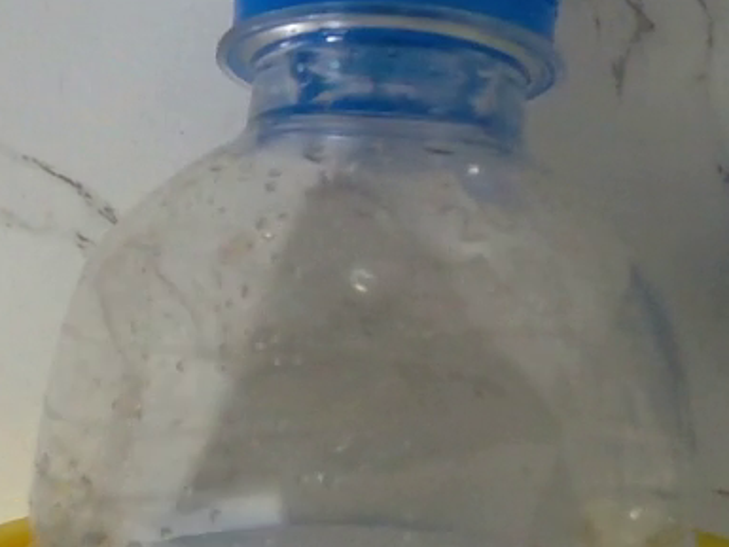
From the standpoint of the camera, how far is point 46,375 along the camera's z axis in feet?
0.307

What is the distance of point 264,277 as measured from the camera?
6.7 cm

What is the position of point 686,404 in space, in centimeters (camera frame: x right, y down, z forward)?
(4.7, 1.9, 10.8)

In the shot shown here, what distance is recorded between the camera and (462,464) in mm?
61

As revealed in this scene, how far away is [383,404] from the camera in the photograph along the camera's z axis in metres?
0.062

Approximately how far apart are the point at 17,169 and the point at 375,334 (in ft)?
0.181

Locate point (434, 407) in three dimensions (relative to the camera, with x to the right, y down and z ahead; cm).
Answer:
(0.6, 1.1, 6.2)

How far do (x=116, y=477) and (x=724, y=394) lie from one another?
8.8 centimetres

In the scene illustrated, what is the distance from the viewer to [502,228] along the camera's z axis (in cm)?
7.3

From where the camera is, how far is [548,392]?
0.215 ft

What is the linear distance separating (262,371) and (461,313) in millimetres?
18

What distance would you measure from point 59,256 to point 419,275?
0.051 meters

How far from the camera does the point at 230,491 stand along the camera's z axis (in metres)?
0.061

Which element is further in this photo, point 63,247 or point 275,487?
point 63,247

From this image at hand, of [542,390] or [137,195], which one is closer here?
[542,390]

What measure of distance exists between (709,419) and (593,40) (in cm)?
5.7

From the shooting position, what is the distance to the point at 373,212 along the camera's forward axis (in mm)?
70

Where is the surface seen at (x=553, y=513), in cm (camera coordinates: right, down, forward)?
(1.6, 2.0, 6.1)

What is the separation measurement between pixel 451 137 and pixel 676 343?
53 mm

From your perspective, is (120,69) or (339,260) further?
(120,69)

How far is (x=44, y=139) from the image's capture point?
0.092m
